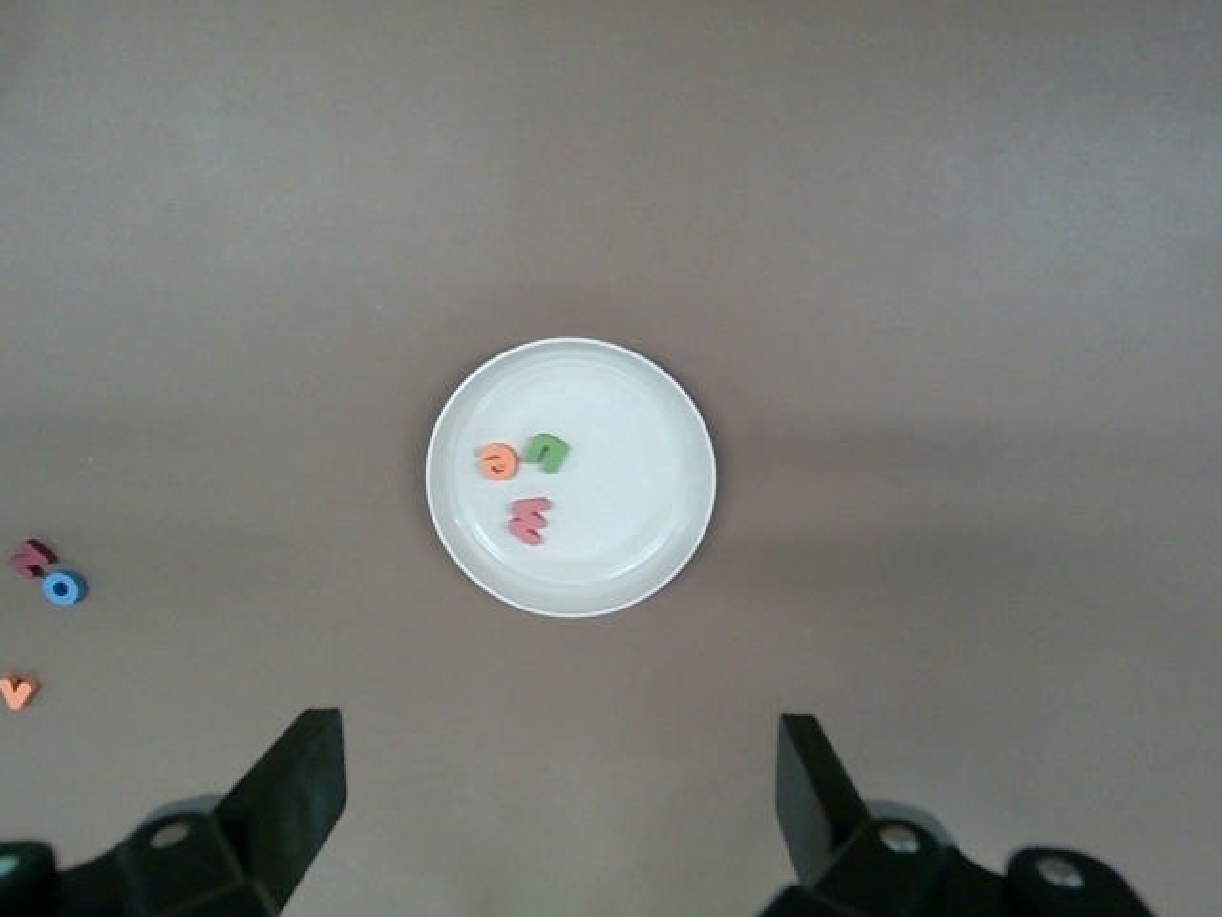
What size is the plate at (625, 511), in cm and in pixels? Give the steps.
Actual size ≈ 19.7 cm
Edge pixels: (426, 477), (715, 477)
Size in pixels = 715 − 426 = 289 px
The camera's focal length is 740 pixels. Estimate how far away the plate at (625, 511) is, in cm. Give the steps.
Distance from the camera = focal length × actual size ÷ size in pixels = 740 × 19.7 ÷ 289 = 50.4 cm
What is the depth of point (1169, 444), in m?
0.527
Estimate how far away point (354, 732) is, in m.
0.578
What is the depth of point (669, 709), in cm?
57.4
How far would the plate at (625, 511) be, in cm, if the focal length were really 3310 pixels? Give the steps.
Distance from the camera = focal length × actual size ÷ size in pixels = 3310 × 19.7 ÷ 289 = 225.6 cm
